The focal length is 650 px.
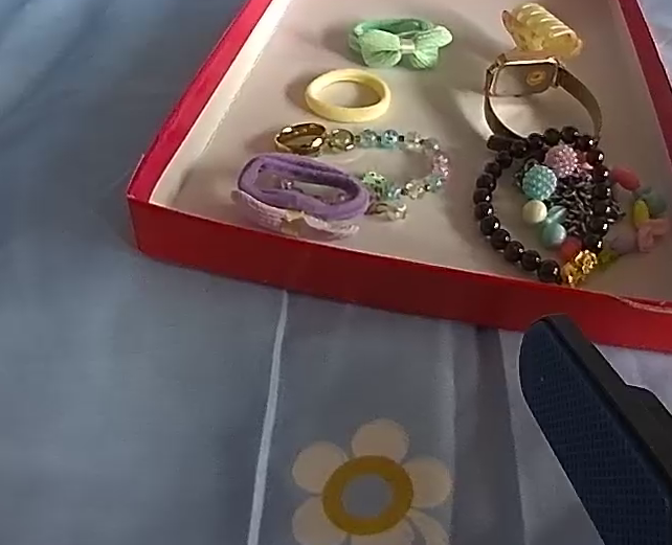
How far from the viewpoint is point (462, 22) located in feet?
1.13

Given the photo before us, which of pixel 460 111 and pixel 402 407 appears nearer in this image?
pixel 402 407

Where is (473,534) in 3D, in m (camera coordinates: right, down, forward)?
(0.040, 0.075, 0.170)

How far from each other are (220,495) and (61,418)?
0.190ft

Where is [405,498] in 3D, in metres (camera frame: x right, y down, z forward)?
(0.021, 0.066, 0.179)

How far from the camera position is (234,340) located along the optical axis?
0.699 feet

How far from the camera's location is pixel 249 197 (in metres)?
0.22

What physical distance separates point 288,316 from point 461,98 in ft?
0.47

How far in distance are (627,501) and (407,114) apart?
229mm

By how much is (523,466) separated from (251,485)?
8.0cm

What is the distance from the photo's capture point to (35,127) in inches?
11.83

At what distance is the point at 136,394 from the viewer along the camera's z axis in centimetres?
20.1

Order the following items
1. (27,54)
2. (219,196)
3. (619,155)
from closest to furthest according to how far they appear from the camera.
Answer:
(219,196) < (619,155) < (27,54)

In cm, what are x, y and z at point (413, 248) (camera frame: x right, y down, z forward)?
(2.8, -0.8, 23.5)

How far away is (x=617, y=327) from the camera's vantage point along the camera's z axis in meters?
0.20

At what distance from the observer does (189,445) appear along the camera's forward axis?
192 mm

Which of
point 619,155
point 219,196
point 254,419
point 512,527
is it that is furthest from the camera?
point 619,155

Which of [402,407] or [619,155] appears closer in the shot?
[402,407]

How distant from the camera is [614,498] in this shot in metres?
0.08

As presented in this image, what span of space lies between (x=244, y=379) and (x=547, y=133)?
6.06 inches

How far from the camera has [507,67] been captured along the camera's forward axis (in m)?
0.29

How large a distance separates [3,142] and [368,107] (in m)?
0.19

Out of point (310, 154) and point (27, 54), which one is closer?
point (310, 154)
